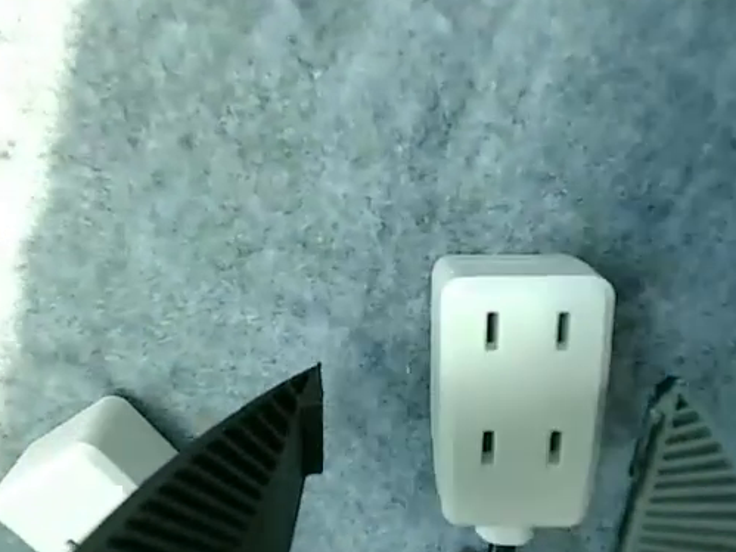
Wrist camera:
Q: distance from camera to the white outlet block at (519, 384) in inches?
A: 4.5
Q: distance from camera to the point at (261, 56) in inches?
A: 4.6
Q: distance from camera to the point at (596, 551) in inches?
A: 6.3
Q: distance from camera to the point at (61, 368) in inches?
A: 5.7
Q: distance from camera to the point at (261, 493) in inches?
A: 3.8
Q: distance from camera to the point at (210, 471) in inches?
A: 3.9
Q: Compared with the point at (677, 529), is the point at (639, 83) farther from the camera?
A: yes
Q: distance from the point at (261, 56) to the white outlet block at (519, 384) in inches?
A: 2.9
